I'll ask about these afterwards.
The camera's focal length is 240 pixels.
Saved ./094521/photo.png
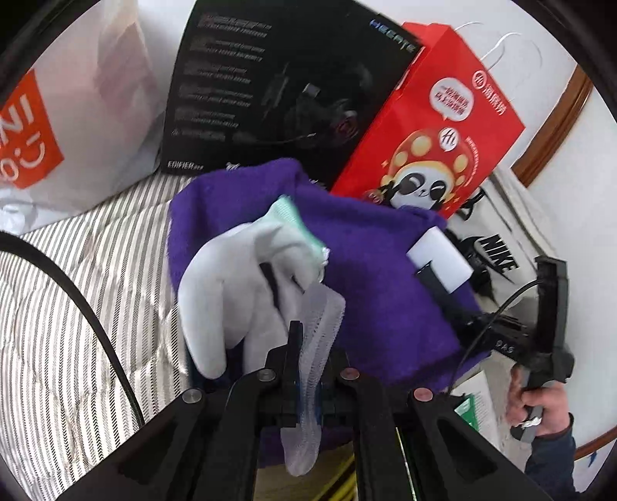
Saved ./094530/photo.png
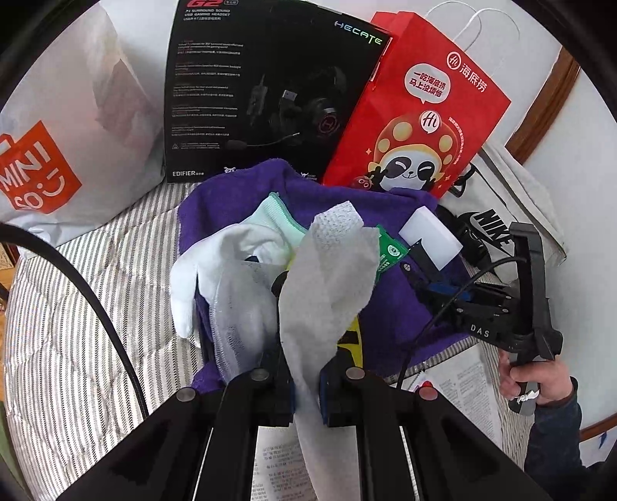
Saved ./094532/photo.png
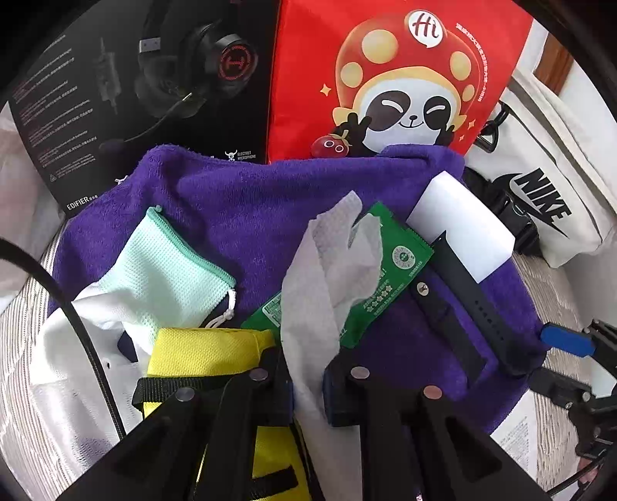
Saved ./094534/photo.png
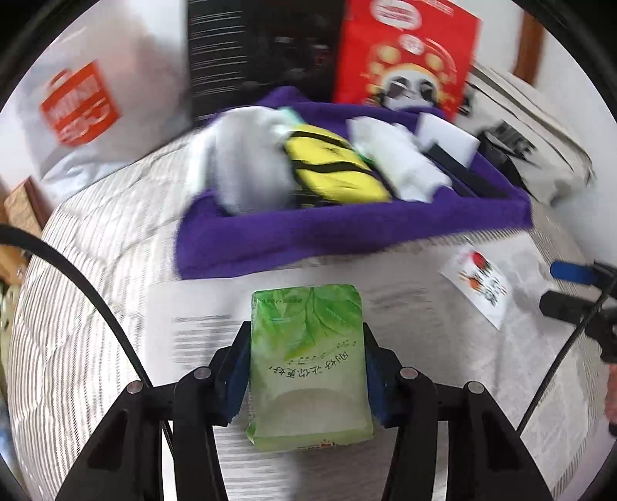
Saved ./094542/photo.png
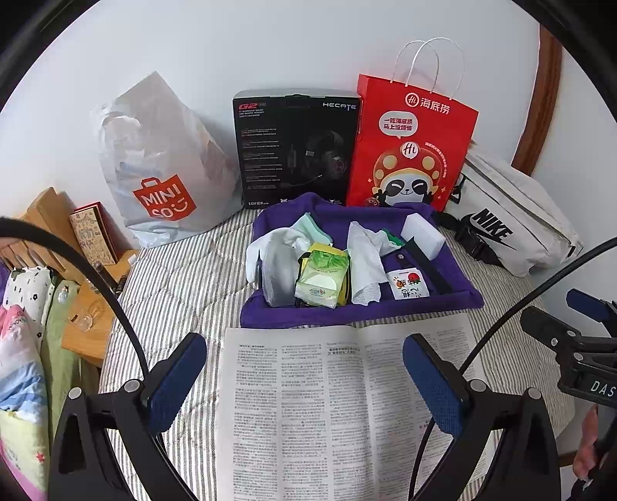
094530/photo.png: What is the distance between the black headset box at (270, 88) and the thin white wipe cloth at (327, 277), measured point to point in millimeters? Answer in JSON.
{"value_mm": 209}
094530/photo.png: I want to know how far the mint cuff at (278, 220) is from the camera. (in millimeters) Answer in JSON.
{"value_mm": 229}
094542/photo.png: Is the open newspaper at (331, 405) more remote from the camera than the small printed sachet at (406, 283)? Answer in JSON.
{"value": false}
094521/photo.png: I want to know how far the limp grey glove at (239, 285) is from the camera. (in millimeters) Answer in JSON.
{"value_mm": 118}
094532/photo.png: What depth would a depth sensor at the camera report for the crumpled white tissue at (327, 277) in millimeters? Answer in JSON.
{"value_mm": 98}
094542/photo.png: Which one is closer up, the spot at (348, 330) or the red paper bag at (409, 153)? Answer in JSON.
{"value": "spot at (348, 330)"}
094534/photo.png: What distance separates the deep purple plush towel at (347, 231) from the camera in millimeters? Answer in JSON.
{"value_mm": 140}
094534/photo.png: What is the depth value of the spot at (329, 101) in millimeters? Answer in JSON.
{"value_mm": 286}
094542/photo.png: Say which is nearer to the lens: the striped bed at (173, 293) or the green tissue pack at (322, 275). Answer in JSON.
{"value": "green tissue pack"}
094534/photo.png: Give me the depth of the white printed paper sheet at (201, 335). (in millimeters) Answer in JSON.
{"value_mm": 120}
